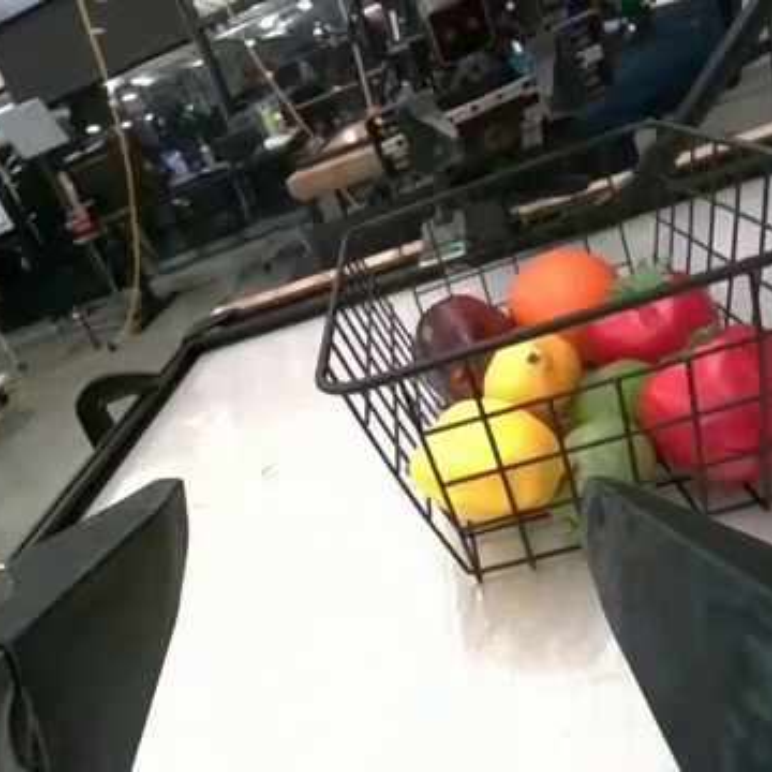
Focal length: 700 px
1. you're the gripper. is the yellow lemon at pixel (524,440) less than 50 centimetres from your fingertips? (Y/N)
Y
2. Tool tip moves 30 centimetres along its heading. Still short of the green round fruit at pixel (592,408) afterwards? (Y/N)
N
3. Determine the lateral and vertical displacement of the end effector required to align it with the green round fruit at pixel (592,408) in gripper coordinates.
11.7 centimetres right and 6.3 centimetres down
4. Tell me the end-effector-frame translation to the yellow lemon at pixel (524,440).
7.5 centimetres right, 6.4 centimetres down and 17.2 centimetres forward
